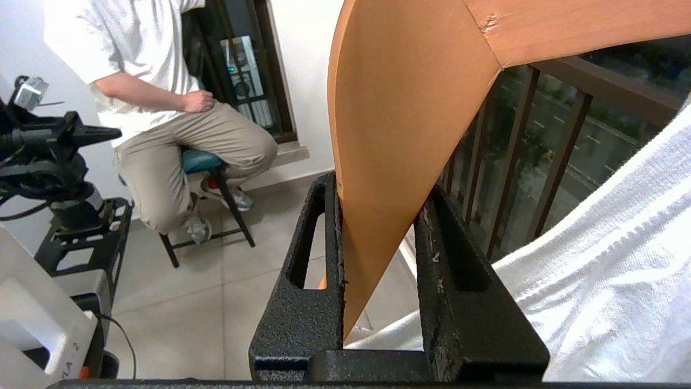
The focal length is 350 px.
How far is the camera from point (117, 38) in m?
1.164

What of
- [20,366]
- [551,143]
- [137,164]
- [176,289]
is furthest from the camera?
[176,289]

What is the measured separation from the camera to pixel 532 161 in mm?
749

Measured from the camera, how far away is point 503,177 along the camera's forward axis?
845 millimetres

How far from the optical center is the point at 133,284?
5.662 feet

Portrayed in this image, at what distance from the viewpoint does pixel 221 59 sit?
66.33 inches

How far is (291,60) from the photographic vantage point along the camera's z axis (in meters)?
1.702

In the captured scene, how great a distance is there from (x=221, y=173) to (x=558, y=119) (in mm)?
1265

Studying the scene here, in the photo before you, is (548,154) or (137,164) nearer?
(548,154)

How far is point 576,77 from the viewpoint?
20.49 inches

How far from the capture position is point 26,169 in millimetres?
589

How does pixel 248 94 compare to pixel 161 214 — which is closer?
pixel 161 214

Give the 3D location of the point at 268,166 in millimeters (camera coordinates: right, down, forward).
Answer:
(-352, -134, 1522)

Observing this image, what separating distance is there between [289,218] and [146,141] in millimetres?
845

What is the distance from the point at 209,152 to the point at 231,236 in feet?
2.023

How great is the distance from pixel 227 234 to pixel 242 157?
0.549 metres

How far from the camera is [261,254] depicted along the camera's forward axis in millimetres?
1762

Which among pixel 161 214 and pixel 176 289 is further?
pixel 176 289

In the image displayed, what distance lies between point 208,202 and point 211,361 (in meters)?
0.961

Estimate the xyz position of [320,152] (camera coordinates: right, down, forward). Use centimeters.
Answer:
(-16.8, -26.0, 206.2)

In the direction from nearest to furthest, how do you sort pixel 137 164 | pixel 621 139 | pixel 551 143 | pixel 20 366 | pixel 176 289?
pixel 20 366 < pixel 621 139 < pixel 551 143 < pixel 137 164 < pixel 176 289

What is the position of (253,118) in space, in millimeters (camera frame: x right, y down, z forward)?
(-513, -423, 1873)

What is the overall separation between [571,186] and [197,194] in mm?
1496
